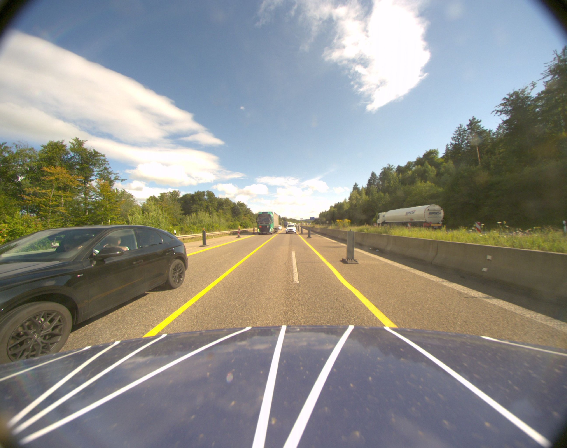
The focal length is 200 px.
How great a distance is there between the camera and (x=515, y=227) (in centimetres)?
2341

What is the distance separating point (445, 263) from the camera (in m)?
6.39

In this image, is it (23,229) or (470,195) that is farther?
(470,195)

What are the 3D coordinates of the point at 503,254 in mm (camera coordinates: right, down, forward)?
(5284, 673, 4802)

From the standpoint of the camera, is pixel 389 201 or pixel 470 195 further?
pixel 389 201

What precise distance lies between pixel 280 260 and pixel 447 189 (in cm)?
3916

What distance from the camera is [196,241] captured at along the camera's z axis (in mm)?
22058

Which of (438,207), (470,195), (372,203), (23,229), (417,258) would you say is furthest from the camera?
(372,203)

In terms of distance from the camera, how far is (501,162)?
167 feet

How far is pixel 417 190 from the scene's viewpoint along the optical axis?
43.2 meters

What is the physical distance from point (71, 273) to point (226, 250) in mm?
10803

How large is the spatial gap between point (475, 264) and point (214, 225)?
56.9 m

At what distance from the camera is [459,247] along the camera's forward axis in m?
6.08

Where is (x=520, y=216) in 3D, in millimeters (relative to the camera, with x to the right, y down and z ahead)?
(27292, -1069, 23020)

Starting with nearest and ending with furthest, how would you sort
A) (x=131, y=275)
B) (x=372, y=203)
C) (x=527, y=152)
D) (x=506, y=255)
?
1. (x=131, y=275)
2. (x=506, y=255)
3. (x=527, y=152)
4. (x=372, y=203)

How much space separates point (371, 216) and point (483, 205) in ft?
134

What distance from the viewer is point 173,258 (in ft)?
15.7

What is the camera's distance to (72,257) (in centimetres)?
378

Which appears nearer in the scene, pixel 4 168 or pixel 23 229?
pixel 23 229

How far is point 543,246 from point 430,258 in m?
2.72

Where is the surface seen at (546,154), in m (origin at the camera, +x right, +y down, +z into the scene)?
(60.69, -16.50, 46.13)

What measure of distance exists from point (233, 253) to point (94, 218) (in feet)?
171

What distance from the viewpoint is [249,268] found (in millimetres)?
7689
